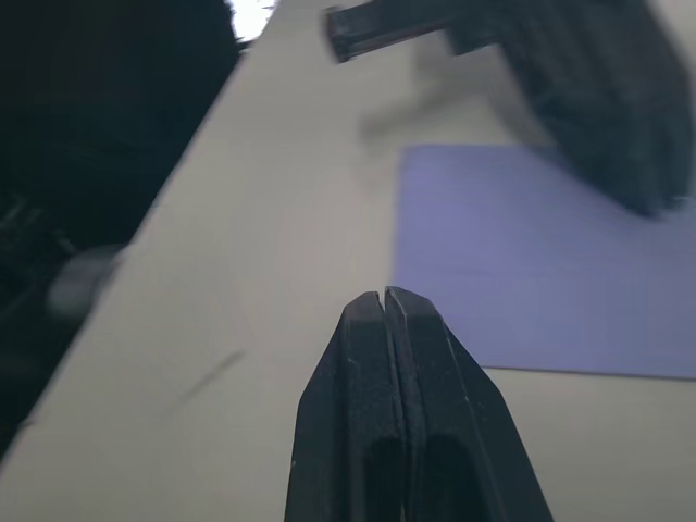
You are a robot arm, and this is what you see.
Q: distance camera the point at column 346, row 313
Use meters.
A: 0.083 meters
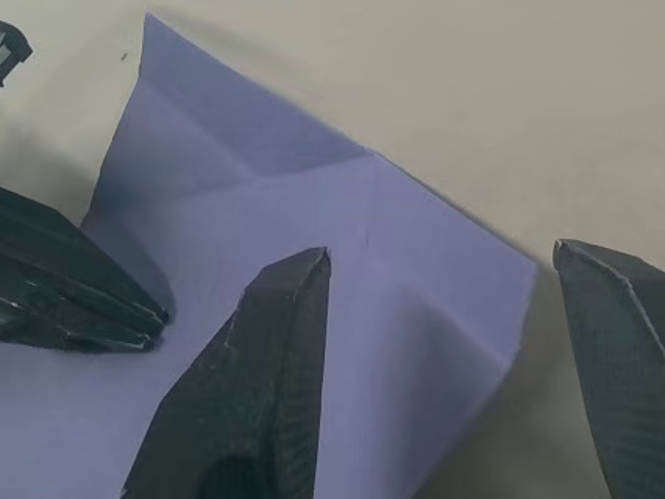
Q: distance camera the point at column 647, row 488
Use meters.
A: 0.067 meters
